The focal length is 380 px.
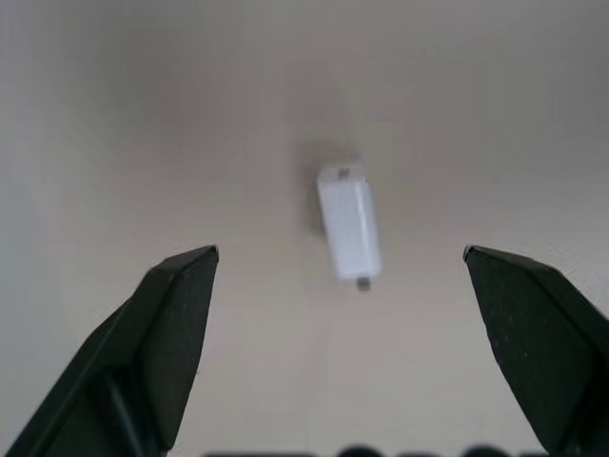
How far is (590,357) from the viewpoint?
0.061m

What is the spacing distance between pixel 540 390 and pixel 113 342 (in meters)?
0.079

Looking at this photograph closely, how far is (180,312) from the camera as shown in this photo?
74 millimetres

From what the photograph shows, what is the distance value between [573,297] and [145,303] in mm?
78

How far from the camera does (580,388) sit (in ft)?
0.203

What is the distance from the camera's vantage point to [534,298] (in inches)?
2.90

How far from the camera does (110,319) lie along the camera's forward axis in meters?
0.066

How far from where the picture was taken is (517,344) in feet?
0.261

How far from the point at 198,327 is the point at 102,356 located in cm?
2.7

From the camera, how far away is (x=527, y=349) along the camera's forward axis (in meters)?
0.076

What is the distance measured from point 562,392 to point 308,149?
0.125 meters

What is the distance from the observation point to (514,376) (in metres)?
0.081

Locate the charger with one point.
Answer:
(349, 226)

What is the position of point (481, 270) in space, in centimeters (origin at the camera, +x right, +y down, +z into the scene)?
(4.5, 1.1, 9.6)

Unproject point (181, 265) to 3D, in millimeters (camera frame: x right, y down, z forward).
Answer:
(-26, 8, 80)
